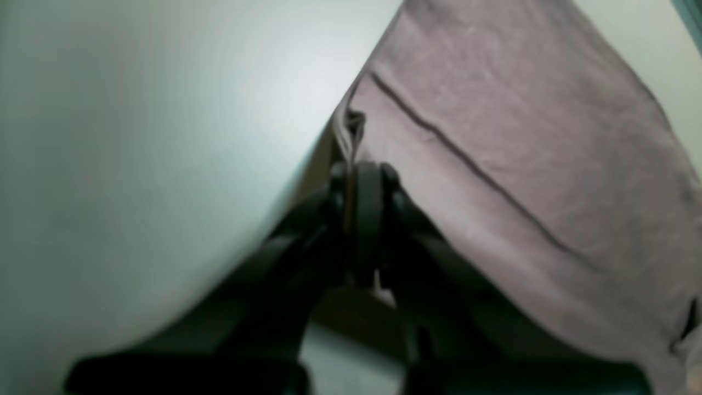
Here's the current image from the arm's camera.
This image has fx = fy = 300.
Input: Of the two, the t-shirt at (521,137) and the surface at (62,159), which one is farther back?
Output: The t-shirt at (521,137).
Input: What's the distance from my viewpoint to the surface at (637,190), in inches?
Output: Approx. 11.2 inches.
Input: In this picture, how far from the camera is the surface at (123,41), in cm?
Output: Approx. 15.9 centimetres.
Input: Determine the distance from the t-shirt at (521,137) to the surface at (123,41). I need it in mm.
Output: Approx. 273 millimetres.
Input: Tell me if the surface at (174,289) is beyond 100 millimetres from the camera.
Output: Yes.
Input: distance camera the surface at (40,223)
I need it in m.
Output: Approx. 0.141 metres.
